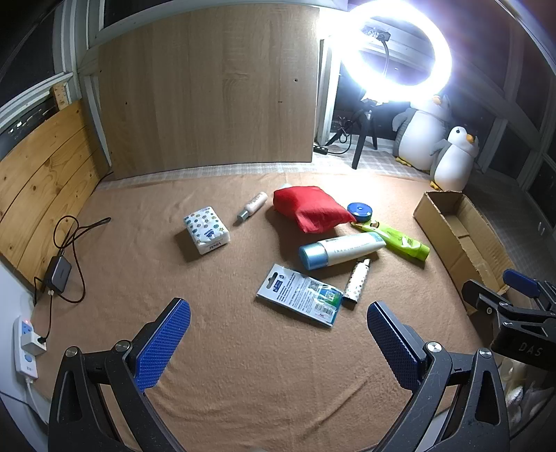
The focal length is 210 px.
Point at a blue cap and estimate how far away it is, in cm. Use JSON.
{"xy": [313, 256], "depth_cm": 29.8}
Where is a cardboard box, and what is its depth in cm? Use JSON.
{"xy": [456, 245], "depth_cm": 28.5}
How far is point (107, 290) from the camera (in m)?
0.268
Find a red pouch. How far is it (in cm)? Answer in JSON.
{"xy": [309, 206], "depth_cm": 33.2}
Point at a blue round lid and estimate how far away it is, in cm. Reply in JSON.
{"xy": [360, 211], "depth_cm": 37.9}
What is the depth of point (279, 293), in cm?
28.2
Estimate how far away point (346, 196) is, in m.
0.434
